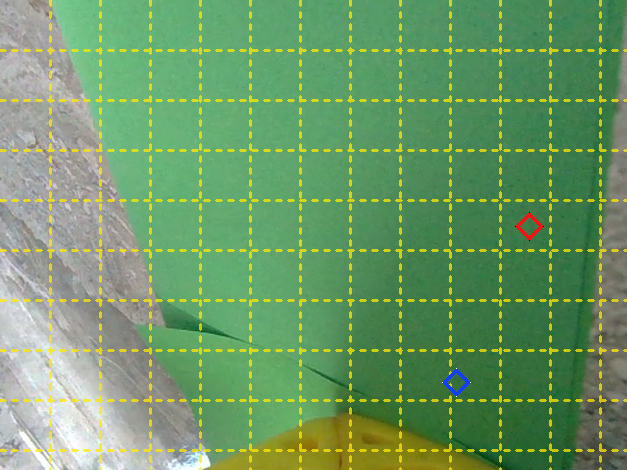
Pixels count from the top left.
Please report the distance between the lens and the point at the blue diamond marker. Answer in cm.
6.9 cm

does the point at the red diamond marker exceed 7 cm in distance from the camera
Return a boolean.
False

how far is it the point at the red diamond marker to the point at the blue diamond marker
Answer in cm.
2.7 cm

